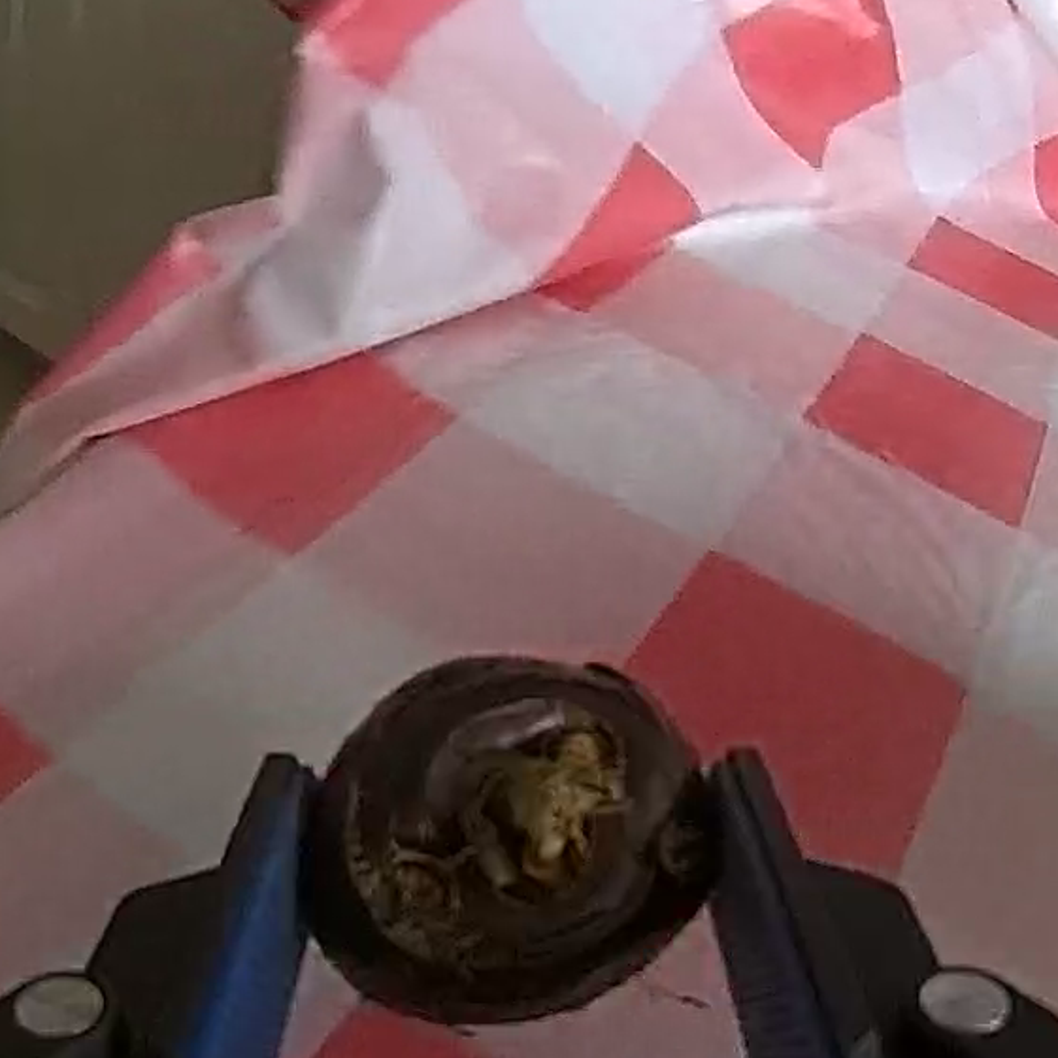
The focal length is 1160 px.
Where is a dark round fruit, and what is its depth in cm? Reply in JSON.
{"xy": [502, 864], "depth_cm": 10.6}
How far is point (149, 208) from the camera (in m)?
0.961
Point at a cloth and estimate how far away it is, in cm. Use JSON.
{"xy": [900, 466], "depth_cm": 25.6}
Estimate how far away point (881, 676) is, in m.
0.203
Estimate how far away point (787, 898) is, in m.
0.095
